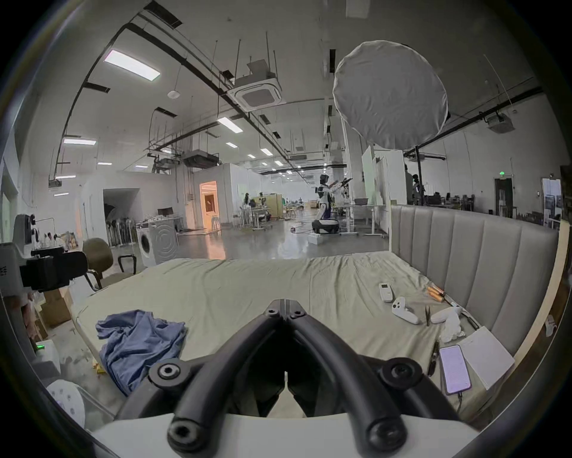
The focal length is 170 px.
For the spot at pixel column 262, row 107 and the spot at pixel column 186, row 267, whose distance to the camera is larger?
The spot at pixel column 262, row 107.
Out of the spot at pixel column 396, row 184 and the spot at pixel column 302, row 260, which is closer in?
The spot at pixel column 302, row 260.
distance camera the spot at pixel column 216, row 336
Approximately 46 cm.
